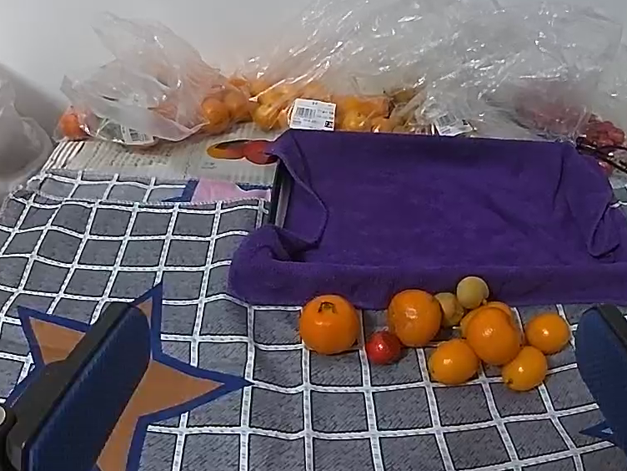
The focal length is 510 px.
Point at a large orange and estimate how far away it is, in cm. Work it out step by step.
Location: (328, 321)
Endpoints: (298, 324), (359, 324)
Span in the image = 359 - 298 = 61 px
Real span: about 4.2 cm
Distance from the camera = focal length * real span / span in the image = 510 * 4.2 / 61 = 35.1 cm
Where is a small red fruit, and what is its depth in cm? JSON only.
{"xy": [383, 347], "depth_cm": 34.2}
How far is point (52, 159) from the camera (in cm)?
52.4
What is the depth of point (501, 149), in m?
0.552
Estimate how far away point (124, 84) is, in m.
0.446
